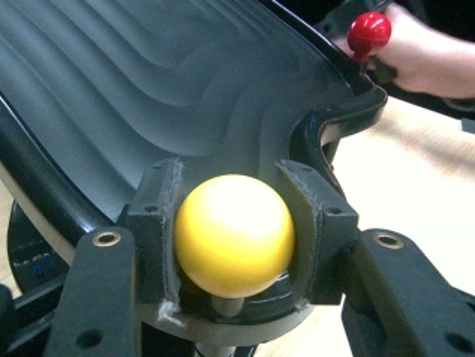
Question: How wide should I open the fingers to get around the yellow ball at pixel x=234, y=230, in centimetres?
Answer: around 3.0 cm

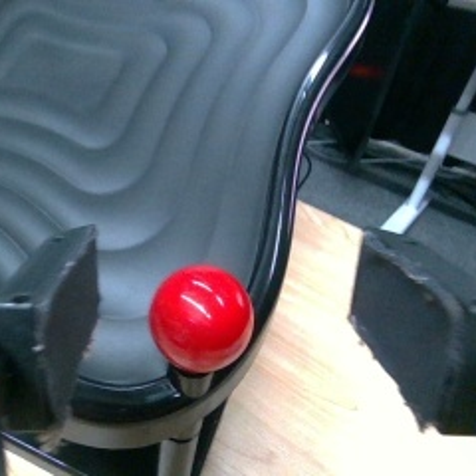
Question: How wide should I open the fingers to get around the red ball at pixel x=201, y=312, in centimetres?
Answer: around 2.9 cm

